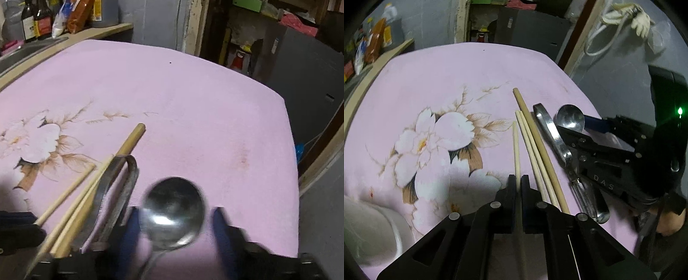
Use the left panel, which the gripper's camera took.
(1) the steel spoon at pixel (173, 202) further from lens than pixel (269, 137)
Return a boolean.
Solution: false
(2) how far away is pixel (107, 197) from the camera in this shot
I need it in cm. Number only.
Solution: 12.0
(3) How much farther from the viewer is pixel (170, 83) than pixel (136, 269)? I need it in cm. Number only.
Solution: 15.0
